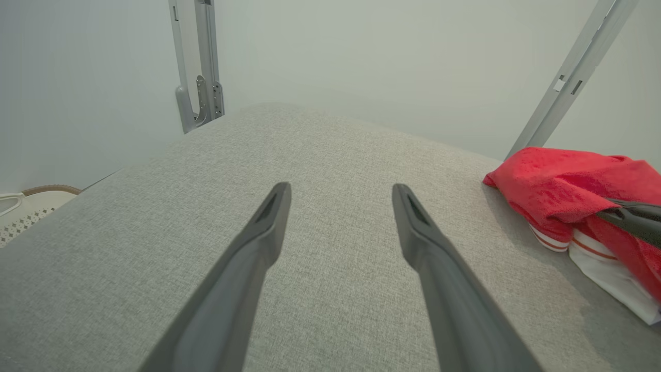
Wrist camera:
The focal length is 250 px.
What is the depth value of pixel (528, 230)?
27.7 cm
I need to know: is pixel (299, 96) nearer the camera than the garment at (557, 181) is? Answer yes or no.
No
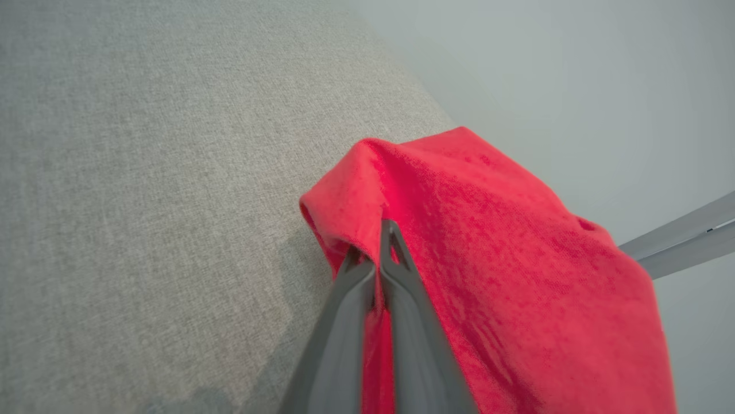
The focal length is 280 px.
What is the depth value of pixel (258, 304)?
13.5 cm
I need to know: is pixel (251, 190) nearer the camera than pixel (622, 96) is? Answer yes or no.
Yes
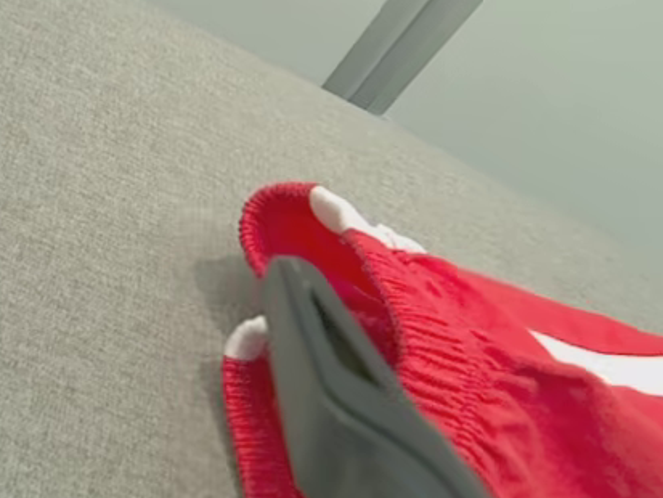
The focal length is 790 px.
What is the depth value of pixel (56, 193)?
23.3 cm
I need to know: is pixel (406, 458) nearer the camera than pixel (219, 275) is? Answer yes or no.
Yes
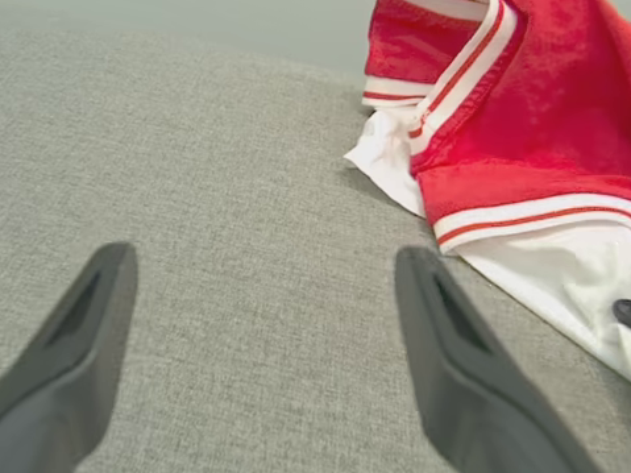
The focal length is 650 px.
What is the depth value of pixel (108, 337)?
8.6 cm
I need to know: is pixel (28, 28) nearer the camera than the garment at (555, 82) is? Answer yes or no.
No
